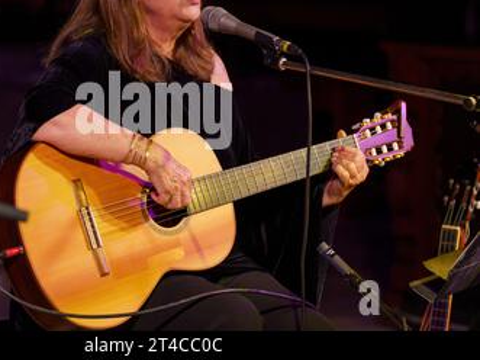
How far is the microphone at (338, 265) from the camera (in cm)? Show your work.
Edges: (319, 244), (359, 284)
Actual size parallel to the image plane ≈ 16.1 cm
Size in pixels = sqrt((359 - 319)^2 + (284 - 244)^2) = 57 px
Focal length ≈ 2400 px
Depth = focal length * actual size / size in pixels = 2400 * 16.1 / 57 = 677.9 cm
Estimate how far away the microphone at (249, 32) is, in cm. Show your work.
Edges: (202, 14), (299, 49)
Actual size parallel to the image plane ≈ 28.8 cm
Size in pixels = sqrt((299 - 202)^2 + (49 - 14)^2) = 103 px
Depth = focal length * actual size / size in pixels = 2400 * 28.8 / 103 = 671.1 cm
